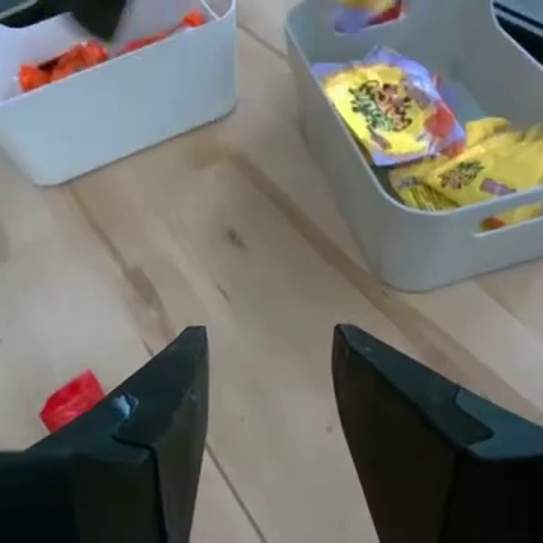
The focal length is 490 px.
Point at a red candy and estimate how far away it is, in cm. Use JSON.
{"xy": [73, 400], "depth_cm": 25.5}
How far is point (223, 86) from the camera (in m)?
0.365
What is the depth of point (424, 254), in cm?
24.3
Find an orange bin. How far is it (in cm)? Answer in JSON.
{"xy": [104, 76], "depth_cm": 31.4}
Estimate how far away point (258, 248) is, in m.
0.314
